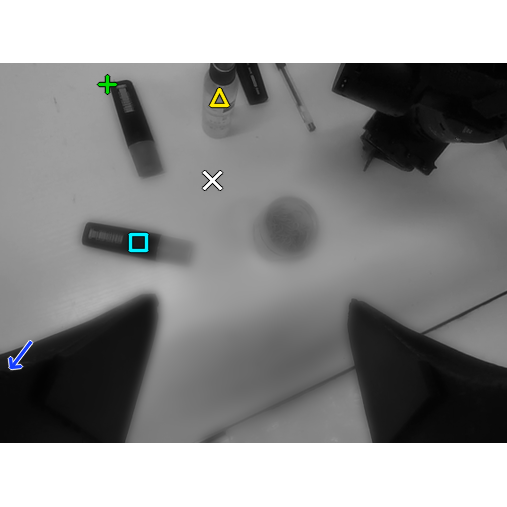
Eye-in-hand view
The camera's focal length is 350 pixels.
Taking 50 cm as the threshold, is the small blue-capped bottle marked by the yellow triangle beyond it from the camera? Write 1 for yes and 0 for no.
0

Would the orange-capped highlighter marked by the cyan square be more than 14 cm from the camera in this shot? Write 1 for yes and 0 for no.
1

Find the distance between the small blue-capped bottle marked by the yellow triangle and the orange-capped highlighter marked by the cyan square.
It's about 15.6 cm.

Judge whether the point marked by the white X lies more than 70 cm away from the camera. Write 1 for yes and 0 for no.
0

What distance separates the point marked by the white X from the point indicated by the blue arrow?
Around 33.1 cm.

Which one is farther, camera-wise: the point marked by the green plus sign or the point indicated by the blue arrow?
The farther one is the point marked by the green plus sign.

